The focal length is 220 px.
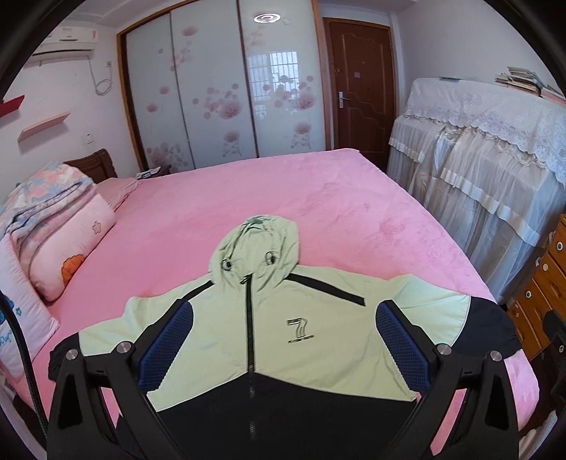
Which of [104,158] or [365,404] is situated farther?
[104,158]

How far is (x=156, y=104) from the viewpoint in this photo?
5.541 ft

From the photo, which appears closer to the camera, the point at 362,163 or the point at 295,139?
the point at 362,163

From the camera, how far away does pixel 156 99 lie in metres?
1.657

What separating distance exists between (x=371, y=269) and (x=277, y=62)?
2.036 m

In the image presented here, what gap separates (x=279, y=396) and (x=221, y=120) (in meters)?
2.223

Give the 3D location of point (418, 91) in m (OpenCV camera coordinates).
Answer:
(1.170, -1.279, 1.254)

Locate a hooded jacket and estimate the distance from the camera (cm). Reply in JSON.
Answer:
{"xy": [290, 340], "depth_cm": 39.5}

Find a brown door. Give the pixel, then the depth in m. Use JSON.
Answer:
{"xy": [357, 88], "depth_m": 2.139}

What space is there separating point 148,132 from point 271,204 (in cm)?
205.6

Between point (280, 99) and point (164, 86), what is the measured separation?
124.1cm

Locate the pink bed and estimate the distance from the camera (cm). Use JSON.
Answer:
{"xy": [318, 198], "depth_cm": 86.2}

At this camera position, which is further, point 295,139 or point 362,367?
point 295,139

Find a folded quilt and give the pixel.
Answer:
[53, 226]

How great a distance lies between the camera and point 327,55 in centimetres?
187.8

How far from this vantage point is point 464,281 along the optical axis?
42.0 cm

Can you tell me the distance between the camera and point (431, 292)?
417mm

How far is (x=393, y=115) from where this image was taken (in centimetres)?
231.1

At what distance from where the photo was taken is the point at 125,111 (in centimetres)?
160.8

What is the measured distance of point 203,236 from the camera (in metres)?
0.736

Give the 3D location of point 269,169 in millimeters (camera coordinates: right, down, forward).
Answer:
(-76, -424, 1253)
